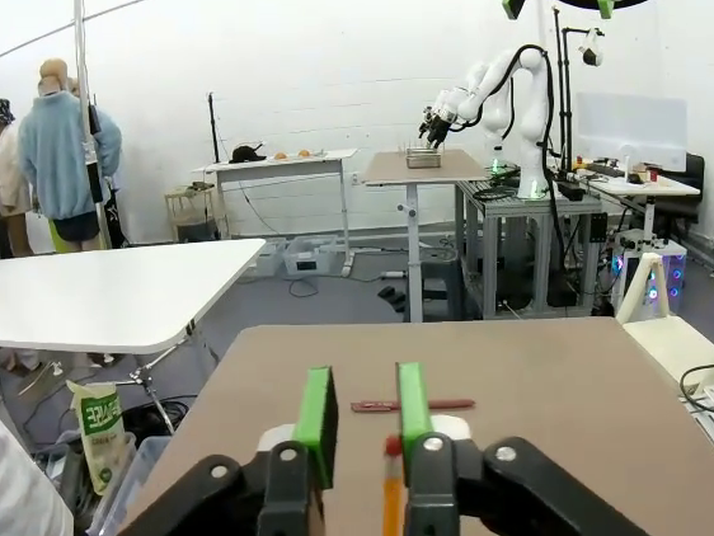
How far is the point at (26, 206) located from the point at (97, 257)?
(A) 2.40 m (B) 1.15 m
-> A
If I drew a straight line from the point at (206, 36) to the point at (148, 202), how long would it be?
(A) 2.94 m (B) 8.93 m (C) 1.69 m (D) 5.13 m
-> C
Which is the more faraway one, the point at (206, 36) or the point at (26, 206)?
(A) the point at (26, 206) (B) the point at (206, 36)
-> B
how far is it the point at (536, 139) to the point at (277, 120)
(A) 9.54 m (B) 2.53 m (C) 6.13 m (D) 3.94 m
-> B
